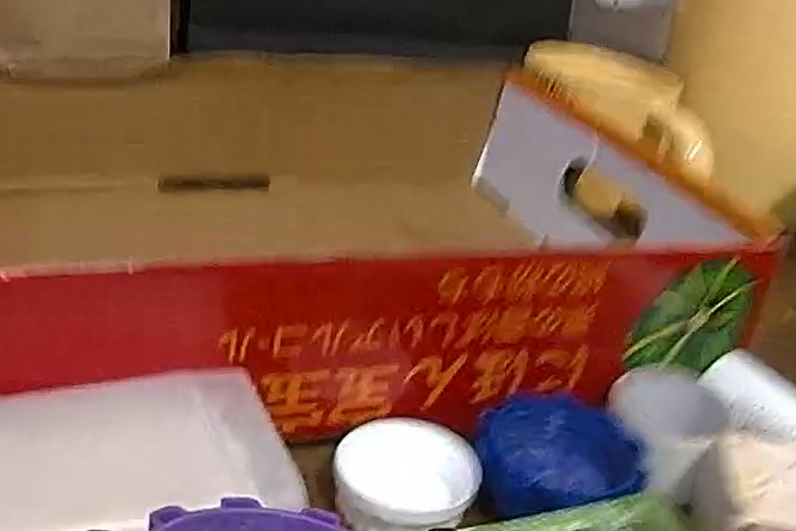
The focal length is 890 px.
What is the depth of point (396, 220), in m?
0.44
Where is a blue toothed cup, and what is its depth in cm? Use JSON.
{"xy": [558, 448], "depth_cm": 25.3}
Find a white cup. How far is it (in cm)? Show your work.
Location: (402, 470)
Edges: (333, 480), (480, 480)
Size in the image = 480 − 333 = 147 px
Physical size ≈ 4.2 cm
Depth = focal length × physical size / size in the image = 890 × 4.2 / 147 = 25.4 cm
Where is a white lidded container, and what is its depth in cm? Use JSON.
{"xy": [86, 454], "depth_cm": 20.6}
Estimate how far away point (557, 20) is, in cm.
54.7
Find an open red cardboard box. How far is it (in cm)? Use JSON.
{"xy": [41, 345], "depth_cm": 22.6}
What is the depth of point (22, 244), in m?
0.38
